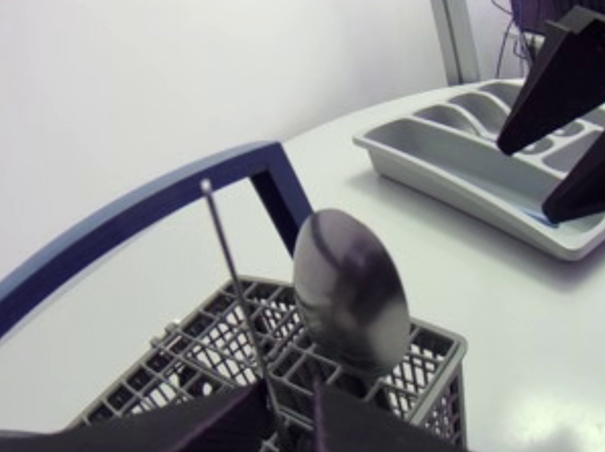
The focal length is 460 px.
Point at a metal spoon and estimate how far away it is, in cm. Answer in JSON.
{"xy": [353, 308], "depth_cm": 11.6}
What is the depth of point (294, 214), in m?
0.187
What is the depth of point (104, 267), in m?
0.630
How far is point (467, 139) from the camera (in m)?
0.512
